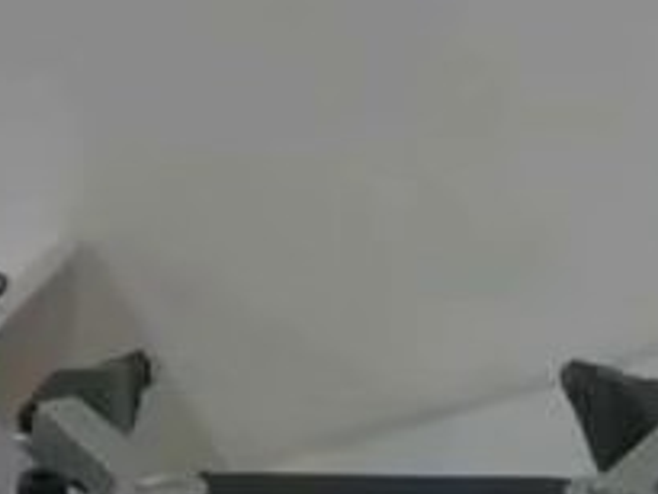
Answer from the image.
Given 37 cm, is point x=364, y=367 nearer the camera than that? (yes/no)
No.

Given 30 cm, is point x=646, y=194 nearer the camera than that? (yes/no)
No.

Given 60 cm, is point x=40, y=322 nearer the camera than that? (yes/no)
No.

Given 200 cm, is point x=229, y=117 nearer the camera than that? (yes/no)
Yes.

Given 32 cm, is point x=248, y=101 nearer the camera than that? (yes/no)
No.

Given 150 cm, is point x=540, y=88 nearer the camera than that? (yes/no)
Yes.

